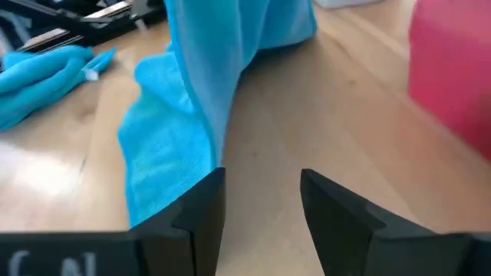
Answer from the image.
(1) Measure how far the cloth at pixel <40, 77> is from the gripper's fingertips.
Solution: 37.4 cm
